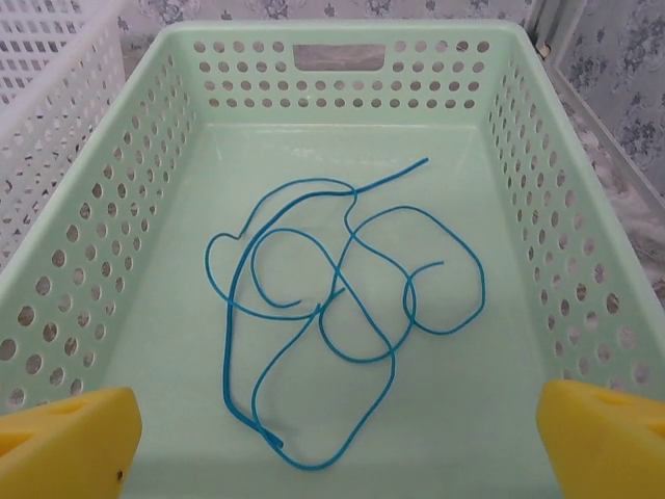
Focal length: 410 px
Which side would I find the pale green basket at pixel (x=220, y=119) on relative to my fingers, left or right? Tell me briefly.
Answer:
Left for the pale green basket at pixel (x=220, y=119).
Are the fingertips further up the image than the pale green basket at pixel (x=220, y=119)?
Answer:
No.
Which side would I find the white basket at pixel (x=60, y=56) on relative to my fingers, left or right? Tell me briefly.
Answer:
Left for the white basket at pixel (x=60, y=56).
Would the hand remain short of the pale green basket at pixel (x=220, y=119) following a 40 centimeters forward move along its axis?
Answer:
no
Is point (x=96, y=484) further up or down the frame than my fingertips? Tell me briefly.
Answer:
In the frame, point (x=96, y=484) appears further down.
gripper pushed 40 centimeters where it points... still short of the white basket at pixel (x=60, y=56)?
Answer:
no
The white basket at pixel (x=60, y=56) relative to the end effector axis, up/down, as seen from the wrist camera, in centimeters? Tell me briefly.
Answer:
Offset is 7.4 centimeters up.
